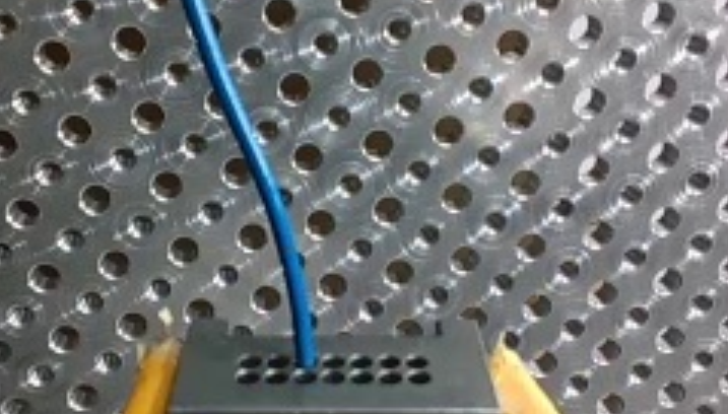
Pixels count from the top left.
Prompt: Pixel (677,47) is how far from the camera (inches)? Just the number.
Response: 10.2

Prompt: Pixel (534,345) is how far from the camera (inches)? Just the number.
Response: 11.2

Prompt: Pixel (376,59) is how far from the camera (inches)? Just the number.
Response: 9.8

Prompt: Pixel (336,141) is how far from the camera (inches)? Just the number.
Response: 10.0

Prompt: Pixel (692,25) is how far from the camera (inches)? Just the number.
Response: 10.1

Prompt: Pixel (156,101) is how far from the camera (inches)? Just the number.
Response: 9.6

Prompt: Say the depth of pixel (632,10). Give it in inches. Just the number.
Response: 10.0

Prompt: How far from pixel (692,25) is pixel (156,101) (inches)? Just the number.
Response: 5.8

